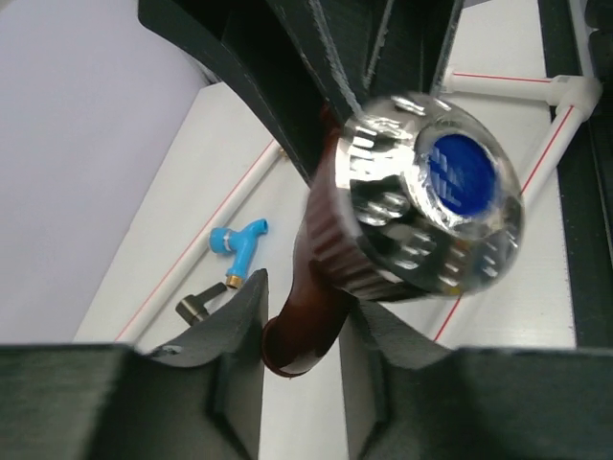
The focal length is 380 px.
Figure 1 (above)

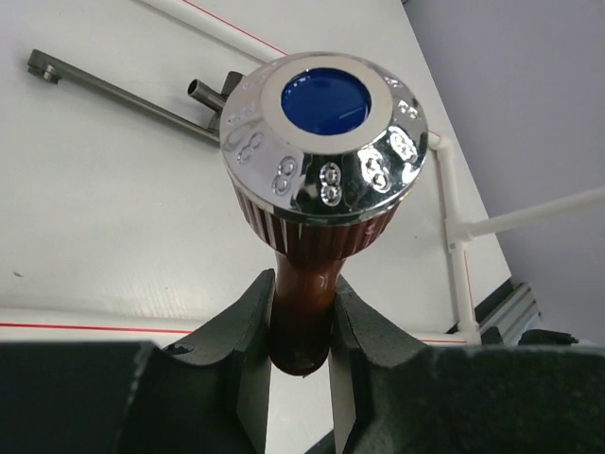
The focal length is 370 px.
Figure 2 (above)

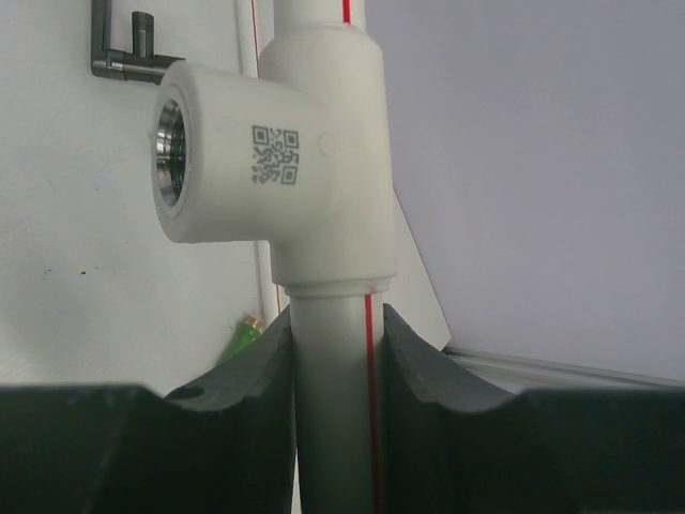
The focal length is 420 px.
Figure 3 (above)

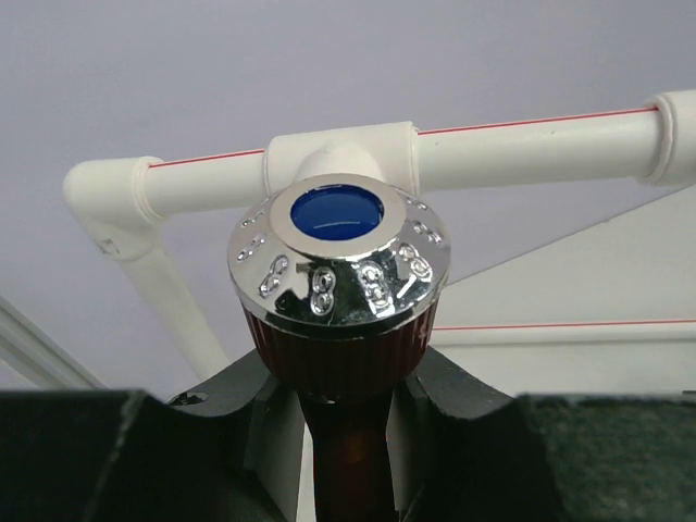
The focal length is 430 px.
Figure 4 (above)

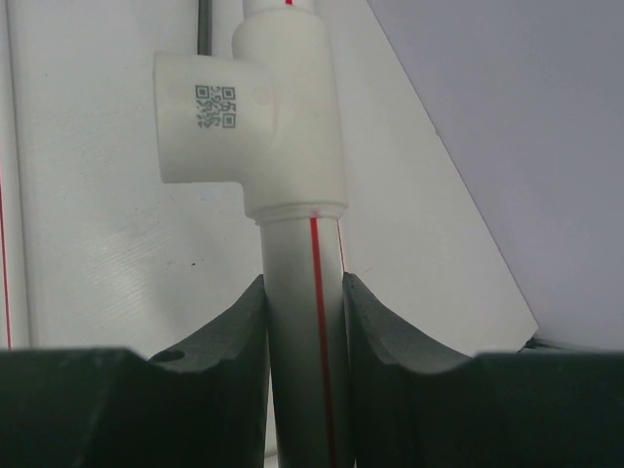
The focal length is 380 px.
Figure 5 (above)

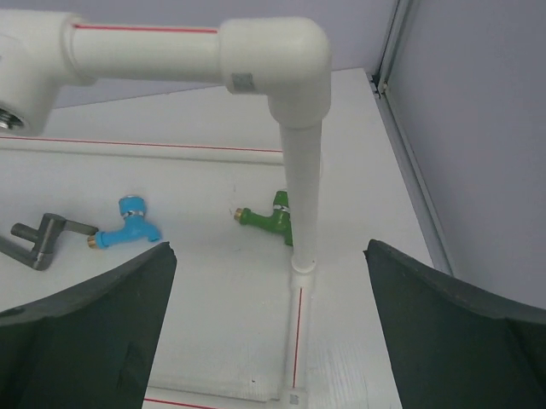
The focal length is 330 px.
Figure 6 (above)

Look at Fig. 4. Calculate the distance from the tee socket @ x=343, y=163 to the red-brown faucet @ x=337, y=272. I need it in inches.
approximately 3.6 inches
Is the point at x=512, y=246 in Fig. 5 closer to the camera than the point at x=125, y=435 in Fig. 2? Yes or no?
no
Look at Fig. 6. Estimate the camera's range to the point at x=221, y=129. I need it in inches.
approximately 24.5 inches
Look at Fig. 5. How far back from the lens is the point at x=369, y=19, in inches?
approximately 24.5 inches
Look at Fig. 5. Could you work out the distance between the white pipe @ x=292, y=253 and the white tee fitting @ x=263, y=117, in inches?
approximately 1.5 inches
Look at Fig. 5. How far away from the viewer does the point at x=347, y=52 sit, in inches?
approximately 23.5 inches
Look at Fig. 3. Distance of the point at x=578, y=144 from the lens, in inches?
approximately 19.2 inches
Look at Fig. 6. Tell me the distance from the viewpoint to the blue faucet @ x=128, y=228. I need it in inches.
approximately 20.3 inches
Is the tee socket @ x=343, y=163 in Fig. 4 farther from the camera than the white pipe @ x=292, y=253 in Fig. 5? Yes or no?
yes
